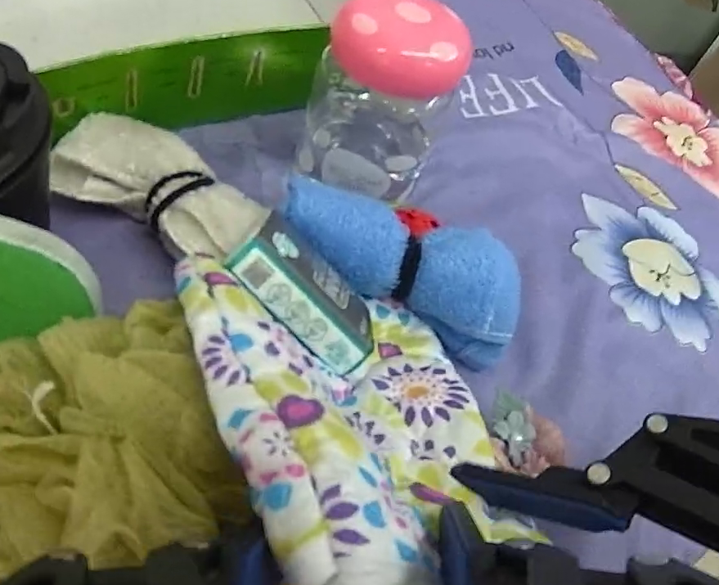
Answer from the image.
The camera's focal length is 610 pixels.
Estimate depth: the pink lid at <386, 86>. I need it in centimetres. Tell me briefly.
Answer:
About 26.0 cm from the camera.
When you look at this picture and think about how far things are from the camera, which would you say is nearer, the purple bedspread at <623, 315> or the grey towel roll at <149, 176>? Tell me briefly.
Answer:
The grey towel roll.
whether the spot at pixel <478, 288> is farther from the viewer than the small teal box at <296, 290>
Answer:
yes
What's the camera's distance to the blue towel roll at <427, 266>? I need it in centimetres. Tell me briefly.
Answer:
Roughly 27.9 cm from the viewpoint.
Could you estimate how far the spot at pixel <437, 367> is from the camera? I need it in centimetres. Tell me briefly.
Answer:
It's roughly 25.3 cm from the lens.
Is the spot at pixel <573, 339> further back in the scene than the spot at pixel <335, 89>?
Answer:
yes
